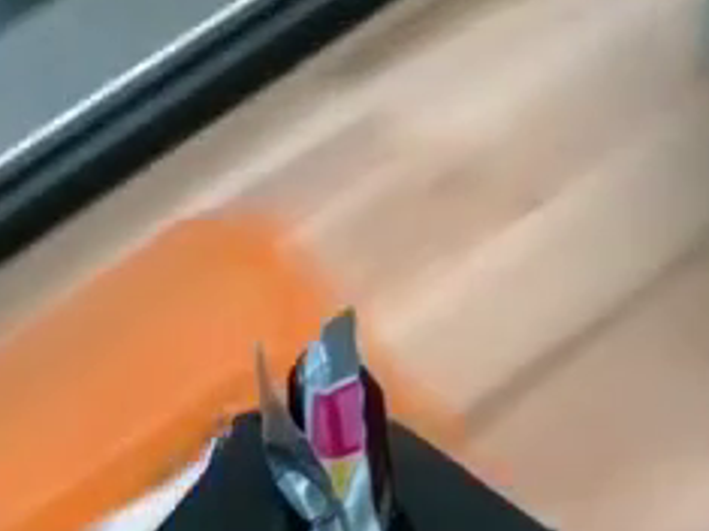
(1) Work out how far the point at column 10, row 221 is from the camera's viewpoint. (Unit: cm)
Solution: Maybe 30.2 cm.
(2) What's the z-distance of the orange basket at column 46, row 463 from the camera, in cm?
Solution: About 27.3 cm from the camera.
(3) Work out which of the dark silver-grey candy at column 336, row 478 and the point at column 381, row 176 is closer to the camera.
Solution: The dark silver-grey candy at column 336, row 478 is nearer.
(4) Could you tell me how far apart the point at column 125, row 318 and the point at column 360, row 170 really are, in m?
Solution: It's about 0.112 m.
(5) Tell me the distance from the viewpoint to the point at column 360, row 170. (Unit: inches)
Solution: Estimated at 12.4 in.
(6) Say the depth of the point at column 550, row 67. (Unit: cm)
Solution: The point at column 550, row 67 sits about 33.0 cm away.
